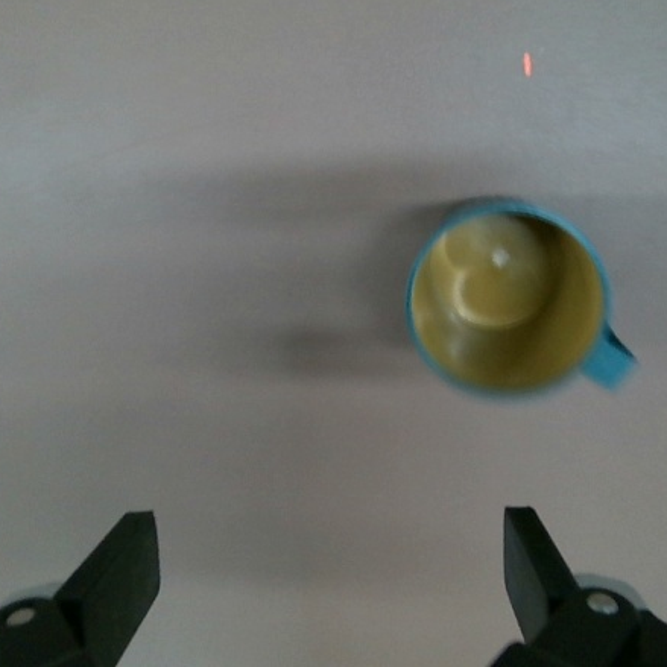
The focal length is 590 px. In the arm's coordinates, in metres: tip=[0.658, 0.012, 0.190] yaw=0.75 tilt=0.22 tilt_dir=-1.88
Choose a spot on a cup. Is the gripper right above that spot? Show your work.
Cup: pixel (509, 303)
Where the gripper would land: (410, 334)
Error right in the picture ≈ 0.056 m
Error up in the picture ≈ 0.022 m
Picture right, in the arm's axes = (cos(yaw), sin(yaw)) = (cos(0.75), sin(0.75)) = (0.732, 0.682)
Picture up, in the arm's axes = (-sin(yaw), cos(yaw)) = (-0.682, 0.732)
Move = error right × picture right + error up × picture up = 0.056 × (0.732, 0.682) + 0.022 × (-0.682, 0.732) = (0.026, 0.054) m
New position = tip + move = (0.658, 0.012) + (0.026, 0.054) = (0.684, 0.066) m
Length of the move = √(0.026² + 0.054²) = 0.060 m
Lined up (within 0.02 m)? 0.060 ≥ 0.02, so no
